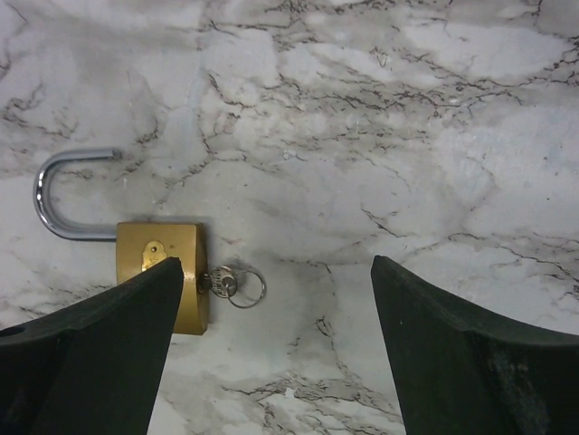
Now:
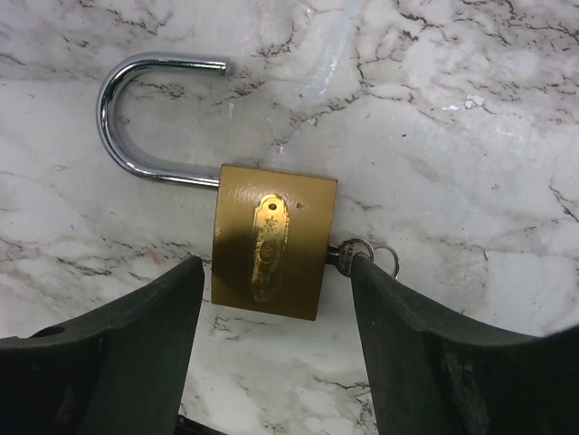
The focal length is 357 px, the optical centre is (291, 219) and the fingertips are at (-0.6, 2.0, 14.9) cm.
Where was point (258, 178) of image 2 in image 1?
[142, 230]
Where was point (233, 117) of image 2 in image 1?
[128, 187]
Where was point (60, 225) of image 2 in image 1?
[20, 281]
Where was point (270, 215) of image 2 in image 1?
[152, 255]
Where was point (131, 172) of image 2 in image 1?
[61, 236]
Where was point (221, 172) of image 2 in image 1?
[117, 228]
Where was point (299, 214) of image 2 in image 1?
[173, 252]
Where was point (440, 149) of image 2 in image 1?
[273, 191]
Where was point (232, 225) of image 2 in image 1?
[128, 266]
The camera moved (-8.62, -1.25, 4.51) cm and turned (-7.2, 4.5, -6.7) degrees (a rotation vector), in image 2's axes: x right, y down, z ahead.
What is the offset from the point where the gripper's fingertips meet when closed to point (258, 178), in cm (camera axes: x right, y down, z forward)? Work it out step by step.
Match in image 1: (142, 230)
Lens distortion: small
Corrected for the turn = (142, 230) rotated by (7.2, -4.5, 6.7) degrees = (109, 165)
Parallax in x = 109 − 258 = -149 px
Pixels from centre = 109 − 291 = -182 px
Depth = (focal length × move right − pixels from centre × move ahead) / parallax = (357 × (-8.62) − (-182) × 4.51) / (-149) = (-3077.34 − (-820.82)) / (-149) = -2256.52 / (-149) = 15.1 cm
Right of the camera = (x − centre x) × depth / focal length = (258 − 291) × 15.1 / 357 = -1.4 cm
Down from the camera = (y − centre y) × depth / focal length = (178 − 219) × 15.1 / 357 = -1.7 cm
Offset = (right, down, depth) − fingertips = (-1.4, -1.7, 15.1) − (-0.6, 2.0, 14.9) = (-0.8, -3.7, 0.2) cm
Is that point where the fingertips would close? no
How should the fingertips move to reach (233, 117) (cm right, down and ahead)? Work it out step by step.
Match in image 1: (128, 187)
Lens distortion: small
Corrected for the turn = (128, 187) rotated by (7.2, -4.5, 6.7) degrees = (96, 117)
Parallax in x = 96 − 233 = -137 px
Pixels from centre = 96 − 291 = -195 px
Depth = (focal length × move right − pixels from centre × move ahead) / parallax = (357 × (-8.62) − (-195) × 4.51) / (-137) = (-3077.34 − (-879.45)) / (-137) = -2197.89 / (-137) = 16.0 cm
Right of the camera = (x − centre x) × depth / focal length = (233 − 291) × 16.0 / 357 = -2.6 cm
Down from the camera = (y − centre y) × depth / focal length = (117 − 219) × 16.0 / 357 = -4.6 cm
Offset = (right, down, depth) − fingertips = (-2.6, -4.6, 16.0) − (-0.6, 2.0, 14.9) = (-2.0, -6.6, 1.1) cm
Is that point where the fingertips would close? no
